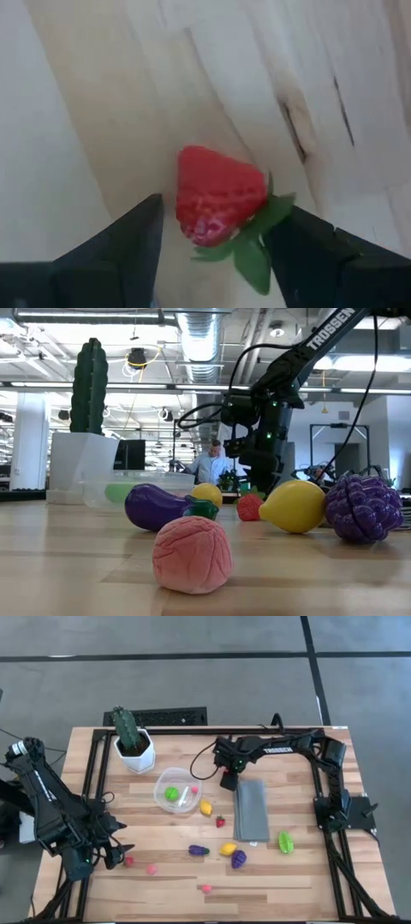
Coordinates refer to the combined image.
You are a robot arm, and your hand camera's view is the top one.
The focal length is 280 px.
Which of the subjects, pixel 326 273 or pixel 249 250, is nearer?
pixel 326 273

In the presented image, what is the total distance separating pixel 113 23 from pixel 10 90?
0.05m

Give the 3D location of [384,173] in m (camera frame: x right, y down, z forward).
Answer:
(0.074, 0.008, 0.119)

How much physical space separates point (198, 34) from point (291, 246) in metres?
0.08

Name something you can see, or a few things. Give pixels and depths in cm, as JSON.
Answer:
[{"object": "strawberry", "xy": [218, 196], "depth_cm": 9.1}]

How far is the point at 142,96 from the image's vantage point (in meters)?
0.11

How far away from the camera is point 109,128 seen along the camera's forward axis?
106 millimetres

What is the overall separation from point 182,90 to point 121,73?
0.02 metres

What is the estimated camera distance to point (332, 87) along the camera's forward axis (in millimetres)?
113

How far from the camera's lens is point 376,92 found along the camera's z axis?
0.12 metres

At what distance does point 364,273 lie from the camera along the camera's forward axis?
0.176 ft

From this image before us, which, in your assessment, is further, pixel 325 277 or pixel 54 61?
pixel 54 61

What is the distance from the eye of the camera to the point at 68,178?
0.11m

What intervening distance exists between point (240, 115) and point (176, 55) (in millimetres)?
34

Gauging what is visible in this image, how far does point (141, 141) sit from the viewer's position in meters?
0.11

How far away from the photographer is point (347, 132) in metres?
0.12

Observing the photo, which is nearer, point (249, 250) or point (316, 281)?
point (316, 281)

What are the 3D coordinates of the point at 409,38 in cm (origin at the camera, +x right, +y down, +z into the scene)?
(7.9, -4.5, 11.4)
